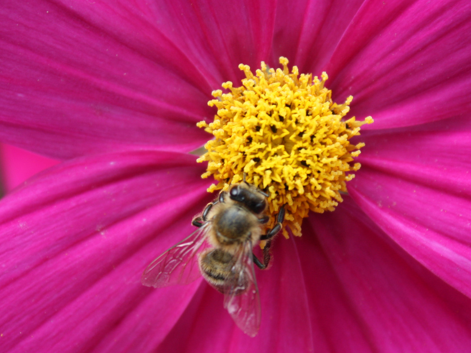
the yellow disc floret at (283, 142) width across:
2.0 centimeters
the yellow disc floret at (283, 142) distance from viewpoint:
11.7 centimeters
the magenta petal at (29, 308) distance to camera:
11.6 centimeters
